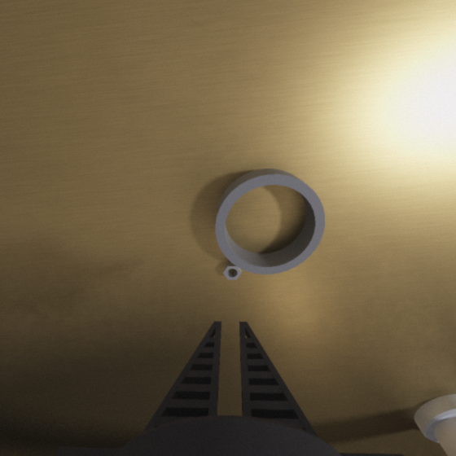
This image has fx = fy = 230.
(1) pointing line of jaws within 0.97 in of the roll of tape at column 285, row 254
Answer yes or no.
Solution: No.
(2) Sighting down the gripper, is the nut within 0.56 in of that line? Answer yes or no.
Solution: No.
(3) What distance is the point at column 24, row 266 from the robot's fingertips? Answer in inches.
Solution: 9.0
(4) if the hand moves 2 in straight ahead, does it still fall short of the roll of tape
Answer yes or no.
Solution: Yes.
